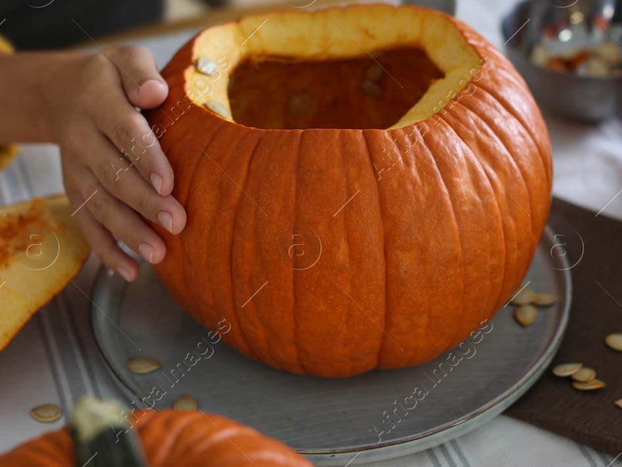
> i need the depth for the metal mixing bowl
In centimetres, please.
133.0 cm.
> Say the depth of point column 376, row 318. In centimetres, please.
93.8 cm.
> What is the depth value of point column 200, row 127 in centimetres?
95.7 cm.
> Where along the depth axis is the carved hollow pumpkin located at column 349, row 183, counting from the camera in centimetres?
92.1 cm.
